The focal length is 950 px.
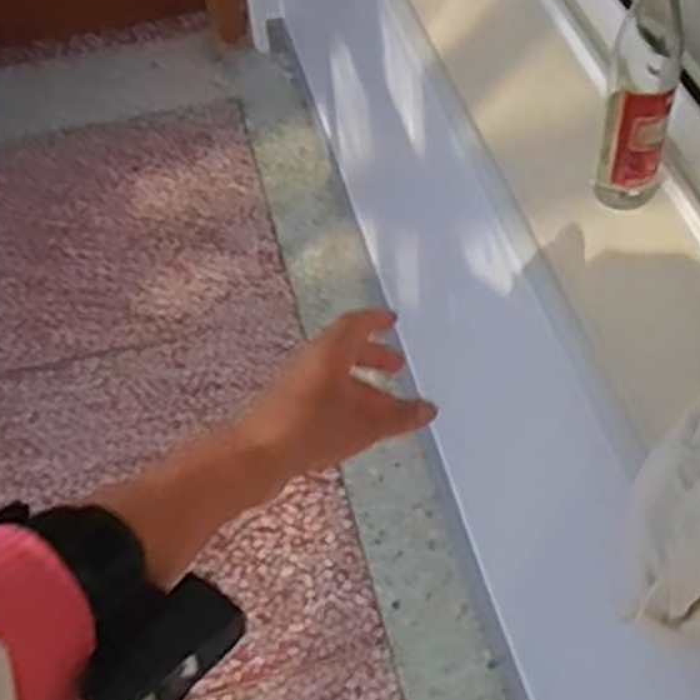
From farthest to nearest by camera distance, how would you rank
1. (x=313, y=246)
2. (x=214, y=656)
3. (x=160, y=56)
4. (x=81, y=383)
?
(x=160, y=56) → (x=313, y=246) → (x=81, y=383) → (x=214, y=656)

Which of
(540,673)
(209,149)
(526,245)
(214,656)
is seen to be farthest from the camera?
(209,149)

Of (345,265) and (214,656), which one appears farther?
(345,265)

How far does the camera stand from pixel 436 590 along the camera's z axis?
157.2cm

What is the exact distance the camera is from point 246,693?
1484 mm

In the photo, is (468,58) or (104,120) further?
(104,120)

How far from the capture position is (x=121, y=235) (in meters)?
2.179

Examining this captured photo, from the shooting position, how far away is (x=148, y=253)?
2.145 metres

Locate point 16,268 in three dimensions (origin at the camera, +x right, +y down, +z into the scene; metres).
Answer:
(-0.714, -0.175, 2.129)

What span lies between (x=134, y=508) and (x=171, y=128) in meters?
2.137

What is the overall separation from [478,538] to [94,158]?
54.38 inches

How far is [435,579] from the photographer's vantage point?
158.6 centimetres

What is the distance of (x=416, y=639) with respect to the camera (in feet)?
5.007

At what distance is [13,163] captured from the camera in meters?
2.360

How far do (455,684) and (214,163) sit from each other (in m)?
1.386

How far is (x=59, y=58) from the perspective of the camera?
8.642ft

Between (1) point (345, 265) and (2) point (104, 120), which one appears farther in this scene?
(2) point (104, 120)

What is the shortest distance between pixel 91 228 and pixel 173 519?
1.853 m

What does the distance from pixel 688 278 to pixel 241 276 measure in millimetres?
1319

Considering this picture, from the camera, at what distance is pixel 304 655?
151.7cm

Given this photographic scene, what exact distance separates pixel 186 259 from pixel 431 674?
3.518 ft

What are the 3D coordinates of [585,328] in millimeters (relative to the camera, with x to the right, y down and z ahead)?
(221, -20, 879)

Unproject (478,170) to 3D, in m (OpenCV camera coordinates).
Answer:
(0.139, -0.194, 1.026)
